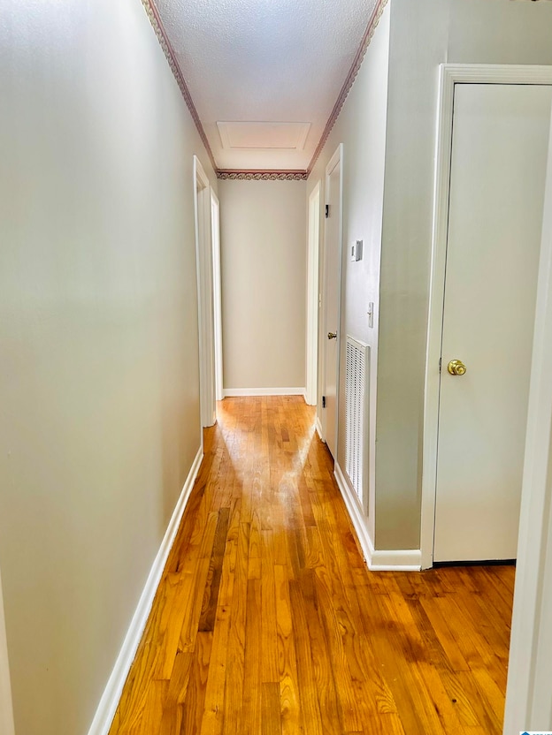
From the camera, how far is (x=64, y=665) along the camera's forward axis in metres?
1.06

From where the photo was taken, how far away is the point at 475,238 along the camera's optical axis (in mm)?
1893

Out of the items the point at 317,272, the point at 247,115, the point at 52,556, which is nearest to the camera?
the point at 52,556

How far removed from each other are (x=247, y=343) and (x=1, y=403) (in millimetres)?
4459

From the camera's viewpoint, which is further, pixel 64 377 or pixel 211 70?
pixel 211 70

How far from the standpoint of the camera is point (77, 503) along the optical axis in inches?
44.8

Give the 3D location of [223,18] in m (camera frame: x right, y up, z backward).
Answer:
(-0.23, 1.50, -2.02)

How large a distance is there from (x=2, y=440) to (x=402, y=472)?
1643 millimetres

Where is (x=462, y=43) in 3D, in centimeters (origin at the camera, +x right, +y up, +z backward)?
(71, 123, -179)

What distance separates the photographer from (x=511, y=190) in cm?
187

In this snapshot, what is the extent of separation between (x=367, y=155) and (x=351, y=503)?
1.76 metres

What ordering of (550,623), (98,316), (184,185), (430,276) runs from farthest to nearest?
(184,185)
(430,276)
(98,316)
(550,623)

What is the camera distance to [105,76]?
1358 millimetres

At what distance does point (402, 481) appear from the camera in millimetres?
2048

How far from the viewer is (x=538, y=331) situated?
88 cm

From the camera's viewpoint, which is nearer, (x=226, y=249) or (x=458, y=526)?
(x=458, y=526)

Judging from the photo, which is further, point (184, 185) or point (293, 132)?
point (293, 132)

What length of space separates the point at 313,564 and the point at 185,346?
1.37 m

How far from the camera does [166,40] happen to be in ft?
7.08

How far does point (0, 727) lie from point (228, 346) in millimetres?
4539

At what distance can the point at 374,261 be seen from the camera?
2.02m

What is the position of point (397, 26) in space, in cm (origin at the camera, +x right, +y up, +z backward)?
(46, 128, -176)

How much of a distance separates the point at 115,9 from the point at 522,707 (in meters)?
2.10
